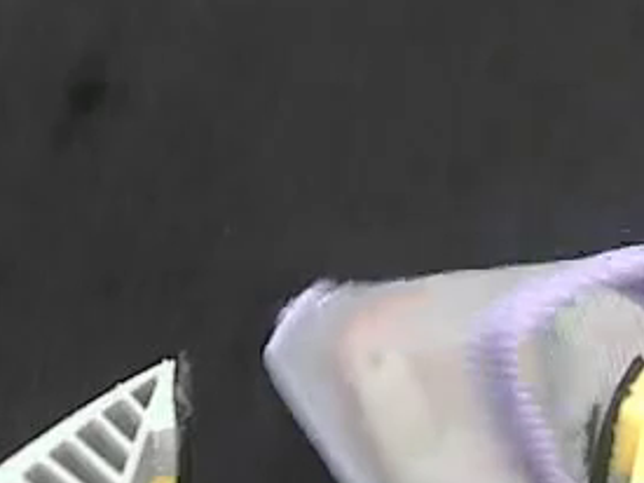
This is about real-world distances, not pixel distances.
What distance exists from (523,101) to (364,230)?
74 millimetres

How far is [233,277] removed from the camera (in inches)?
12.73

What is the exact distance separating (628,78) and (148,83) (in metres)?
0.169

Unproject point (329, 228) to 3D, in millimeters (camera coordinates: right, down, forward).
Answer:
(2, -4, 335)

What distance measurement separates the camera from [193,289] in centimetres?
31.9

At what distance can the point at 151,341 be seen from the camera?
0.313 metres

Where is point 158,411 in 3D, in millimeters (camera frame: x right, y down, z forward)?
(-19, 20, 124)

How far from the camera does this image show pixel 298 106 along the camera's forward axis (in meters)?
0.337

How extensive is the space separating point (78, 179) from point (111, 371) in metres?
0.057

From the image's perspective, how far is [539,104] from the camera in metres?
0.364

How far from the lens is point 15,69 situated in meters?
0.312

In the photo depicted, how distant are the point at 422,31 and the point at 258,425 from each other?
0.140m

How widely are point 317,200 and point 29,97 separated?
93mm

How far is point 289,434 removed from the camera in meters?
0.322

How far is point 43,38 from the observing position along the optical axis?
31.6cm

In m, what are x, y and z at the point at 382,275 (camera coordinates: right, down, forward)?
(0.019, 0.011, 0.338)

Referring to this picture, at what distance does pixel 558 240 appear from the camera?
359mm
